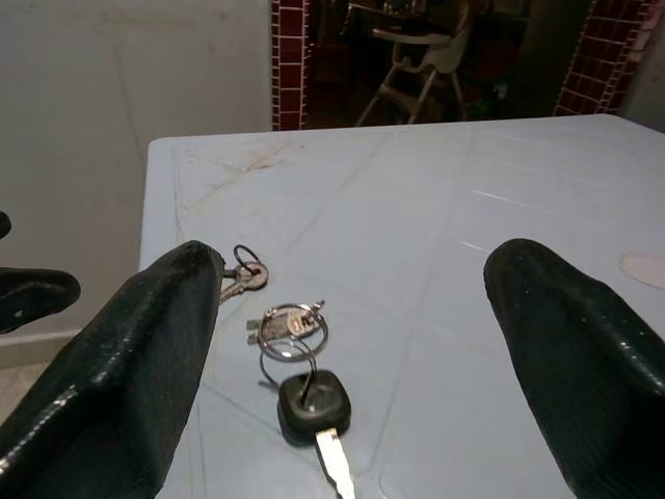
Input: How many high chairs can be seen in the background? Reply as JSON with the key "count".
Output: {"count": 1}
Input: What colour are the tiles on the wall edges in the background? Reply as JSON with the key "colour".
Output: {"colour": "dark red"}
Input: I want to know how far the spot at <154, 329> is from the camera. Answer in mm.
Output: 65 millimetres
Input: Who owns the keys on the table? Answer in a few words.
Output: Can't tell from the photo.
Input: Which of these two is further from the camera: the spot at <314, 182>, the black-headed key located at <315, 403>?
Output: the spot at <314, 182>
